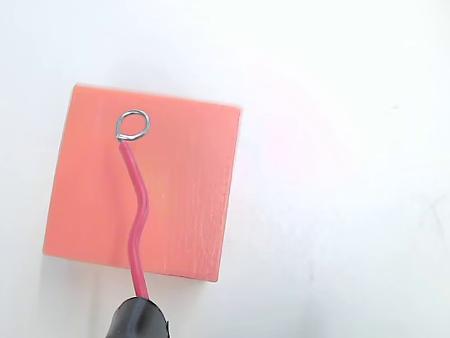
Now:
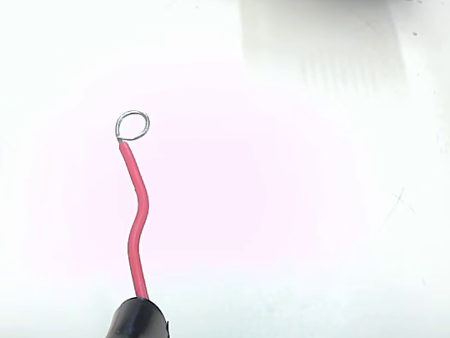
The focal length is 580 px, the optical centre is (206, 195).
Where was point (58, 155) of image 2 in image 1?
[322, 135]
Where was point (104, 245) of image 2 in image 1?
[377, 259]
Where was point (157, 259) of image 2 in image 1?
[428, 278]
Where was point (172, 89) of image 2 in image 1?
[441, 72]
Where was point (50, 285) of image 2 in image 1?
[315, 305]
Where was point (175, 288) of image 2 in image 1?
[442, 311]
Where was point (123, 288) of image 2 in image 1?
[394, 310]
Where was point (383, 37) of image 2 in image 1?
out of view
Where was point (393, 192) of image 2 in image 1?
out of view
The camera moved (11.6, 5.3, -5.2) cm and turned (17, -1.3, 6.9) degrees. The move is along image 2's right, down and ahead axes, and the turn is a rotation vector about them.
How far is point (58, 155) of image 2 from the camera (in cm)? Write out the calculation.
Match in image 1: (322, 135)
Lens distortion: too large to triangulate
Depth by eye ≈ 25.8 cm
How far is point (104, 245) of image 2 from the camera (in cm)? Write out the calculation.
Match in image 1: (377, 259)
Lens distortion: too large to triangulate
Depth by eye ≈ 23.9 cm
